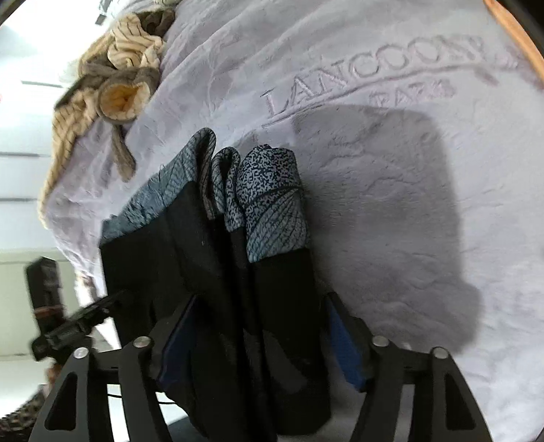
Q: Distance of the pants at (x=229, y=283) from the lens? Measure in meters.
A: I'd estimate 0.108 metres.
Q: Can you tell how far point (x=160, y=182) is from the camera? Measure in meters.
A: Roughly 0.142 metres.
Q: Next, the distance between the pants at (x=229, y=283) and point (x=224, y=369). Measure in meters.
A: About 0.047 metres, straight-line.
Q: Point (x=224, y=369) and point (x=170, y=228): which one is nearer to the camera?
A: Point (x=224, y=369) is nearer.
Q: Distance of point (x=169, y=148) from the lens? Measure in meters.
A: The depth is 0.254 metres.
